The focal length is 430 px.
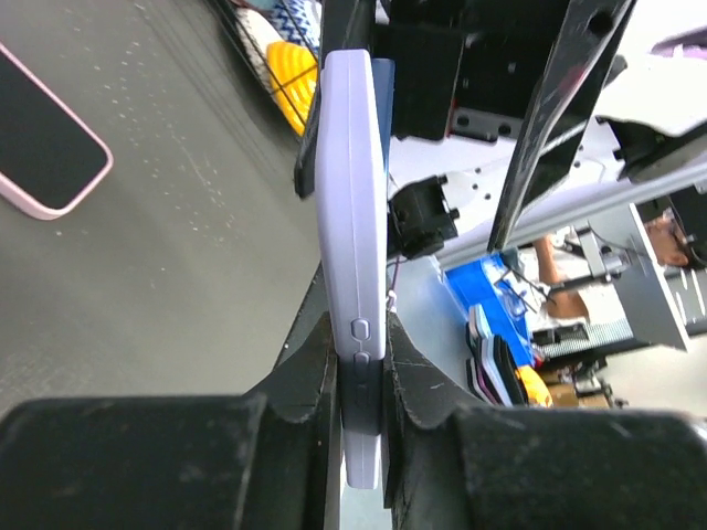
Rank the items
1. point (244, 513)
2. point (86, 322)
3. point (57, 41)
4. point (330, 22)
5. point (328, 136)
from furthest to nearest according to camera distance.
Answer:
point (57, 41) > point (86, 322) > point (330, 22) > point (328, 136) > point (244, 513)

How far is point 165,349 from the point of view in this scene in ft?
0.98

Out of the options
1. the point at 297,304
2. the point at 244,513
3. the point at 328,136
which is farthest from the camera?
the point at 297,304

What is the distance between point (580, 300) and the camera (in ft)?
5.16

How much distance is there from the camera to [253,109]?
0.51 meters

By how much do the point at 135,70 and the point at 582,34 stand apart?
356 mm

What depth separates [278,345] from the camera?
406 mm

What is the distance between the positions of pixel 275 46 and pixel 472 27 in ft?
1.27

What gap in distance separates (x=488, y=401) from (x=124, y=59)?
0.79 metres

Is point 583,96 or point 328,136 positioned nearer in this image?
point 328,136

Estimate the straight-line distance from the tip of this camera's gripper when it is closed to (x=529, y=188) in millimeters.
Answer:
88

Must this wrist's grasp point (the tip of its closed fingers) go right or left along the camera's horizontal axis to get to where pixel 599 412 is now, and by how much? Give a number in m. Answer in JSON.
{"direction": "right", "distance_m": 0.017}

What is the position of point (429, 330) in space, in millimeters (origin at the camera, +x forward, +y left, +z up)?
(758, -123, -114)

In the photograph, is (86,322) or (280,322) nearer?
(86,322)

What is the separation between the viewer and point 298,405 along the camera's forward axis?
0.232ft

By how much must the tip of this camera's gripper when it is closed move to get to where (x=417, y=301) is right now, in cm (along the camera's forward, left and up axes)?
(61.0, -10.1, -4.5)

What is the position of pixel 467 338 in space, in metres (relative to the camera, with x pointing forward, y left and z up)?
(0.931, -0.235, -0.157)

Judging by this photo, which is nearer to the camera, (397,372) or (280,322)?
(397,372)

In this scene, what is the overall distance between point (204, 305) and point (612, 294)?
5.096 feet

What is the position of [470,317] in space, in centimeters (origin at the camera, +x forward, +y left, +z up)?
(92.4, -23.7, -11.1)

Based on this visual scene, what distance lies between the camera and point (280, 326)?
0.42 m

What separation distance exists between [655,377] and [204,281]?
19.021 ft

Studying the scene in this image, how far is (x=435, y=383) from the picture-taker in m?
0.08

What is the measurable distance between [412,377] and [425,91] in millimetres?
152

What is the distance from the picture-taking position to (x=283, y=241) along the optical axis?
0.47 m

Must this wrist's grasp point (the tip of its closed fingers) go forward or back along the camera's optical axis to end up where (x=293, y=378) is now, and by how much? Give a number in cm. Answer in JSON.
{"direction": "back", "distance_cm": 6.2}

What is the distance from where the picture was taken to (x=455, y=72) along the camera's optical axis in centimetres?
18.9
